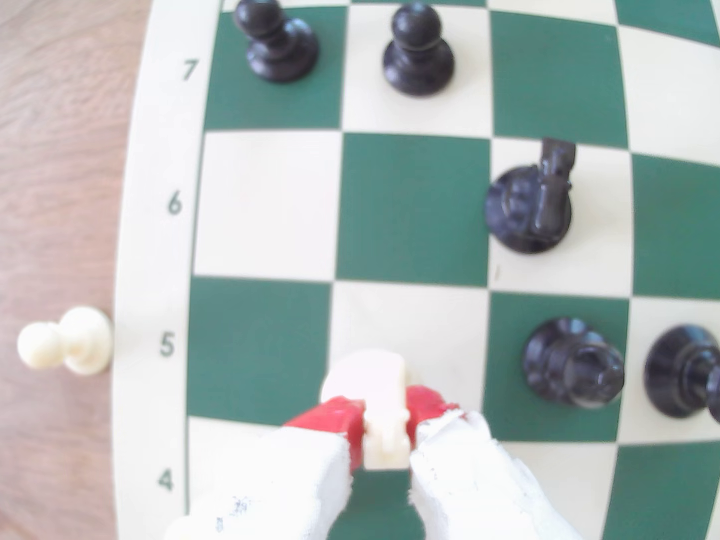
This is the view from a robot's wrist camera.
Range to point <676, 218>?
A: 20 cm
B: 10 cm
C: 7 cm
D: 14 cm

D

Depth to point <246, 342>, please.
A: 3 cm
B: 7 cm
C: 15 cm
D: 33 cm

C

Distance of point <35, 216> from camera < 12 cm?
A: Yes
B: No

B

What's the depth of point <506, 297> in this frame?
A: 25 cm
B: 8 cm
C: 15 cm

C

